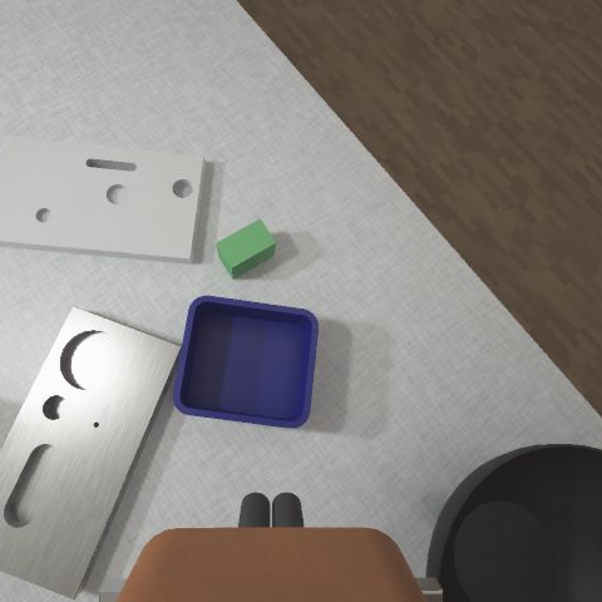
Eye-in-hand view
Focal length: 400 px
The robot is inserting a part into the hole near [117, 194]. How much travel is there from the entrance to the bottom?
Approx. 0.6 cm.
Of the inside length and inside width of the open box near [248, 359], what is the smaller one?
Approx. 7.8 cm.
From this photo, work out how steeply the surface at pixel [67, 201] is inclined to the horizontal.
Approx. 0 degrees.
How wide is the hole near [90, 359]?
Approx. 4.7 cm.
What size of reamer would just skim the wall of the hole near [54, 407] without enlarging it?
Approx. 1.8 cm.
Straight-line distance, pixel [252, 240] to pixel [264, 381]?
Approx. 11.7 cm.
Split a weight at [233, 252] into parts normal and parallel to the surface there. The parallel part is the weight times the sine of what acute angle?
Approx. 0 degrees.
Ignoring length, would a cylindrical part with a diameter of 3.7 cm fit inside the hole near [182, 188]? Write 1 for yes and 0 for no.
0
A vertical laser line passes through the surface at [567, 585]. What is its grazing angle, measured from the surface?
Approx. 49 degrees.
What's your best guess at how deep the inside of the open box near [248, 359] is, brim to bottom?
Approx. 4.1 cm.
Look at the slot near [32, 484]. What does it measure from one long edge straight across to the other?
Approx. 2.2 cm.
